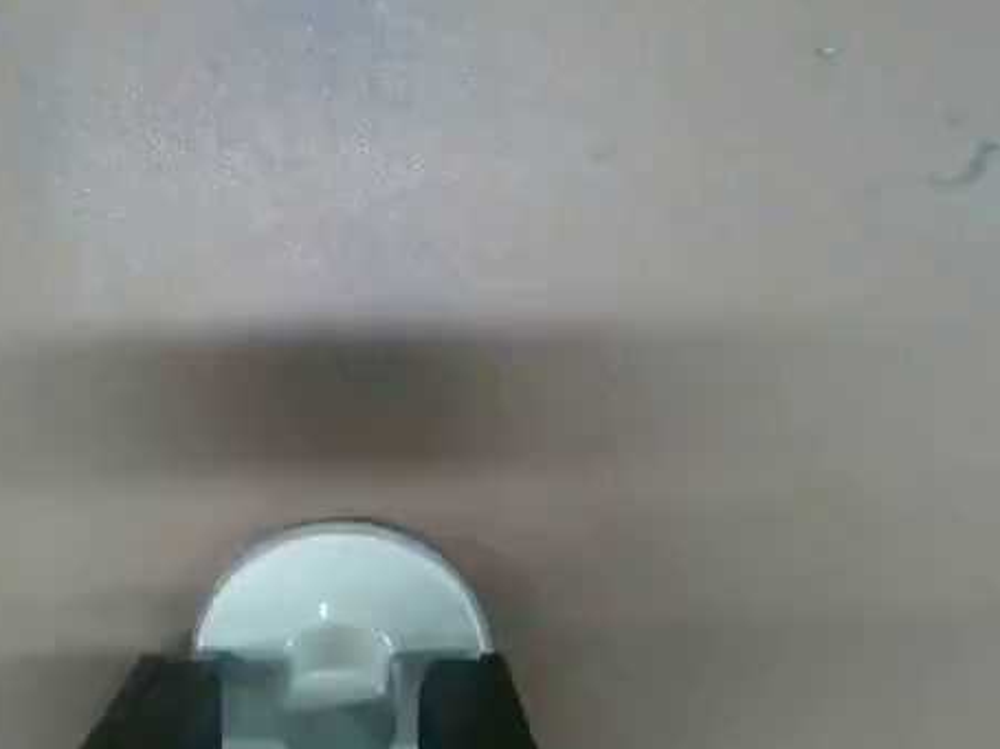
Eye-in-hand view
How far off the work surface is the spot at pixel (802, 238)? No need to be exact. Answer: 0.00 m
